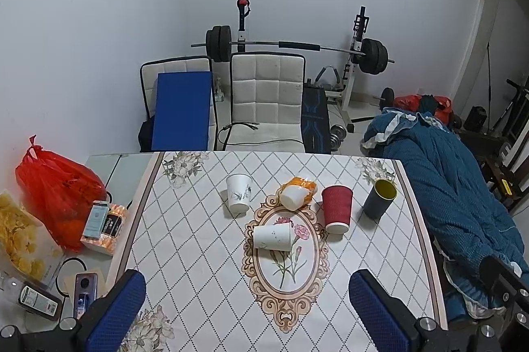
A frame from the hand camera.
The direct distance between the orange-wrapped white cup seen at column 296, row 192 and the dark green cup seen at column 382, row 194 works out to 23.9 centimeters.
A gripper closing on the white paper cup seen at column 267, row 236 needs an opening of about 5.8 centimeters.
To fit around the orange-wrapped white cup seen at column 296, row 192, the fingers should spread 7.3 centimeters.
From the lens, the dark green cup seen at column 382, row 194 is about 59.9 centimeters away.
